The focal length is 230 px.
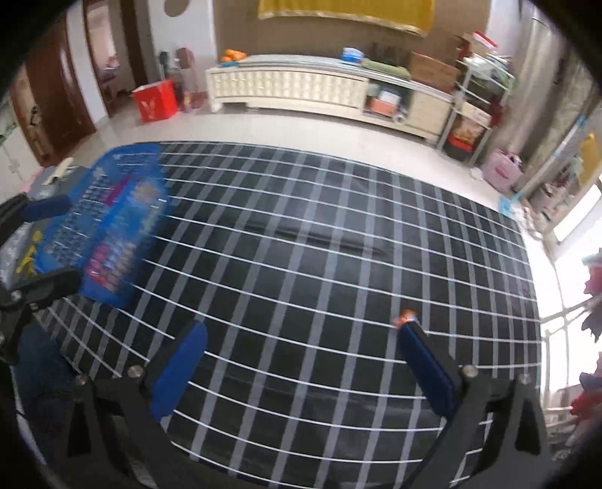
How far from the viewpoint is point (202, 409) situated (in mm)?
216

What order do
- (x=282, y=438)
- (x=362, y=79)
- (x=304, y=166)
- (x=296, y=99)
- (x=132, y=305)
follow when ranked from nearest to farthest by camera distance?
(x=282, y=438) → (x=132, y=305) → (x=304, y=166) → (x=362, y=79) → (x=296, y=99)

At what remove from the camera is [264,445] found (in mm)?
199

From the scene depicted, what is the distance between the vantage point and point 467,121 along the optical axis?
1037 millimetres

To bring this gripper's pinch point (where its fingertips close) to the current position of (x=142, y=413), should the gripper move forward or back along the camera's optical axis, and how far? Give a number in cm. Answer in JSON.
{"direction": "back", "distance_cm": 8.6}

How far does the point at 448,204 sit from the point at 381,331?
32.4 cm

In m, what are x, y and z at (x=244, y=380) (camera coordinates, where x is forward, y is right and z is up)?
(0.242, -0.069, -0.150)

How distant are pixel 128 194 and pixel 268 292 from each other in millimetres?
235

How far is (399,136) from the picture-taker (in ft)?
4.464

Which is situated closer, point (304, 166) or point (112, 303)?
point (112, 303)

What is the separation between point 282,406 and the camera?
22.8 cm

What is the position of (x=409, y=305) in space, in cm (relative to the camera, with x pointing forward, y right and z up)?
(29.9, 15.3, -7.1)

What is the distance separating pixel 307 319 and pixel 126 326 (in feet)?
0.893

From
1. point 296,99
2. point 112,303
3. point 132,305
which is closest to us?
point 112,303

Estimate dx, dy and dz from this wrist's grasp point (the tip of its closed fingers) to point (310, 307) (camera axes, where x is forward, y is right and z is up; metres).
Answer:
(0.166, 0.010, -0.030)

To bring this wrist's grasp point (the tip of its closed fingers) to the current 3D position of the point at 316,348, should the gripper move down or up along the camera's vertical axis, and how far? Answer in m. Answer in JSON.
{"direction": "down", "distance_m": 0.078}

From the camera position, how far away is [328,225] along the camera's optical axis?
0.366 metres

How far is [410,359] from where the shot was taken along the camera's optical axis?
8.7 centimetres

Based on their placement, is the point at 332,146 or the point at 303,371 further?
the point at 332,146

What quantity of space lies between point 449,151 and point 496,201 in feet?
1.596

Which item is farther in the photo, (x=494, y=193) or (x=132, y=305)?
(x=494, y=193)

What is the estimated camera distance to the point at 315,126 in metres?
1.348

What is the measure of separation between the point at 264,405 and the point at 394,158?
137.7cm

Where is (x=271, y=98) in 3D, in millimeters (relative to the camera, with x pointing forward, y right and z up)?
(1342, -212, 1113)

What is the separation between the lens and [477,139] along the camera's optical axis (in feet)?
3.635

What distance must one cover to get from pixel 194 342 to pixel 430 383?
10.1 centimetres

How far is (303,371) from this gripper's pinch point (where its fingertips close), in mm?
159
